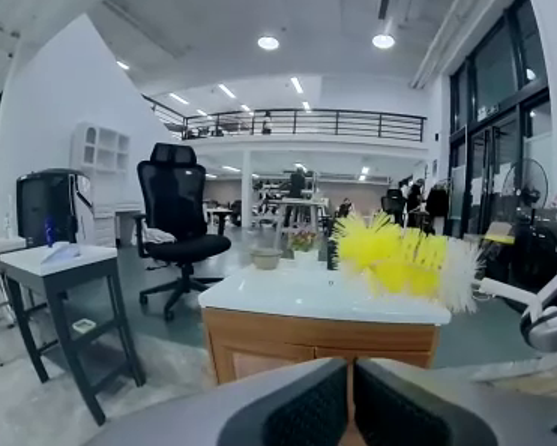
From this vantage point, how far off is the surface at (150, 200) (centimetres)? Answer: Looks like 169.8 cm.
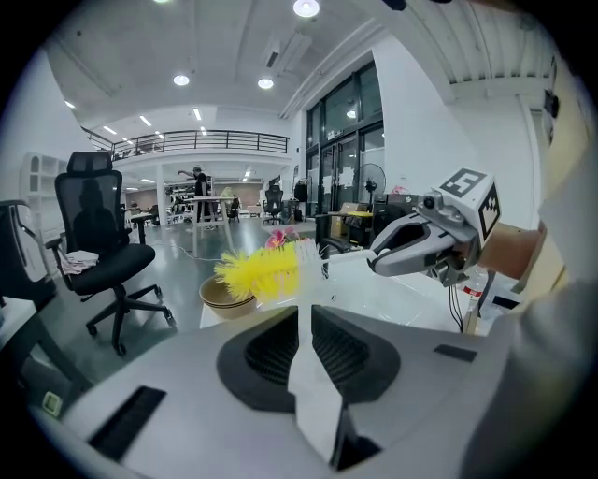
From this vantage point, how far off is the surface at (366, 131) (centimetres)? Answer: Looks like 275.9 cm.
